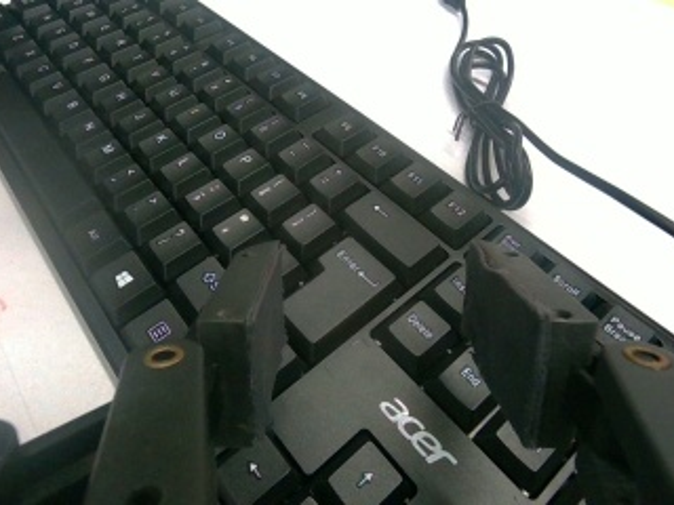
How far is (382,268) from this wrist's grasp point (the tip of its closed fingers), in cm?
3.0

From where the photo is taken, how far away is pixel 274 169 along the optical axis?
6.84 inches

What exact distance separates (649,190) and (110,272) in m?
0.21

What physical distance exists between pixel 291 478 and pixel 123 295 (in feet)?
0.24

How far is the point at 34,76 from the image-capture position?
21.1 cm

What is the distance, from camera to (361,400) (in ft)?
0.40

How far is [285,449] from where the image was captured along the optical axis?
11.6cm

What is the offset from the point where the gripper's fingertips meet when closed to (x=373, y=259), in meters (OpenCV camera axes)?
(0.003, -0.004, 0.031)

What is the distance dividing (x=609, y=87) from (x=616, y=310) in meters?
0.16

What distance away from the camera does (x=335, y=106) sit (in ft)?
0.63

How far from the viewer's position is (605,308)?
0.13 metres

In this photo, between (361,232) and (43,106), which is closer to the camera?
(361,232)

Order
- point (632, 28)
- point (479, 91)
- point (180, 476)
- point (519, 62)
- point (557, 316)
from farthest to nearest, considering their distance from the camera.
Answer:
point (632, 28) > point (519, 62) > point (479, 91) > point (557, 316) > point (180, 476)

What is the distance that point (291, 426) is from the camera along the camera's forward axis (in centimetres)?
11.9

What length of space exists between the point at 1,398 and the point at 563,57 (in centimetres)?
29.8

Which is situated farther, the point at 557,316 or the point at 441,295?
the point at 441,295

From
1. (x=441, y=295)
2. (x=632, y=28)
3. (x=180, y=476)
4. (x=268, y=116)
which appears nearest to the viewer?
(x=180, y=476)

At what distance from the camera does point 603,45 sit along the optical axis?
260mm

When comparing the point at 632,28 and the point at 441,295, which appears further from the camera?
the point at 632,28

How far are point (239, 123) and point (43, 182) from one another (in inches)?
3.04

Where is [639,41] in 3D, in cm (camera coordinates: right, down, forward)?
(17.5, -12.2, 26.3)

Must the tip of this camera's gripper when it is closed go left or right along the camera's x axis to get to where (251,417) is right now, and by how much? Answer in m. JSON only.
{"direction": "left", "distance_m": 0.022}

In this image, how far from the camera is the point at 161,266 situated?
0.480ft

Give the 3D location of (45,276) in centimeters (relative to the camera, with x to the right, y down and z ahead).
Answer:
(-10.8, 0.9, 16.8)

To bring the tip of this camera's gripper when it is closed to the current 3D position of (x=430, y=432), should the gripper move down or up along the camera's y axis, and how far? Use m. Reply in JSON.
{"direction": "down", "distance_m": 0.040}

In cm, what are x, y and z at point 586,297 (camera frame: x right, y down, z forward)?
(7.3, 1.3, 13.4)
